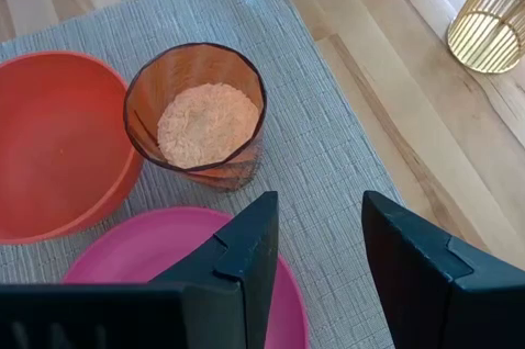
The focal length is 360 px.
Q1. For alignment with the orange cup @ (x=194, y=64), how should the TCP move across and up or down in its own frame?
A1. 8.1 cm left, 2.6 cm up

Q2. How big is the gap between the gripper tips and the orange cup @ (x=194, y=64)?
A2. 17.9 cm

